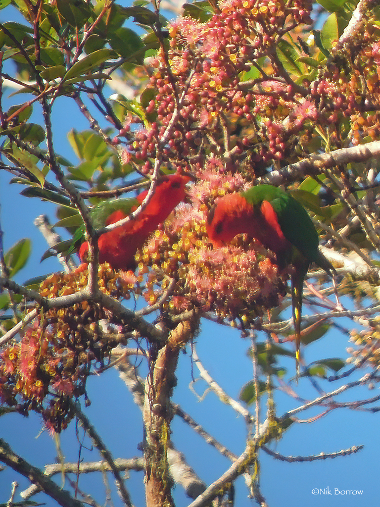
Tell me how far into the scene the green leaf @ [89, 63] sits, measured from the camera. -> 0.70 metres
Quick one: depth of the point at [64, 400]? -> 0.75 metres
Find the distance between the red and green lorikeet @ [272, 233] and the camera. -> 0.86 metres
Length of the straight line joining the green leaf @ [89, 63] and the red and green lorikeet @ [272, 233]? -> 0.30 metres
